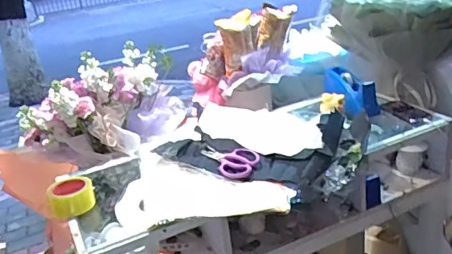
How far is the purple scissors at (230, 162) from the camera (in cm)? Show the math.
Edge pixels: (200, 152), (260, 156)
Actual span across the view ~ 14.2 cm
Span in pixels = sqrt((260 - 200)**2 + (156 - 152)**2) = 60 px
Focal length ~ 480 px
Depth = focal length * actual span / span in pixels = 480 * 14.2 / 60 = 113.6 cm
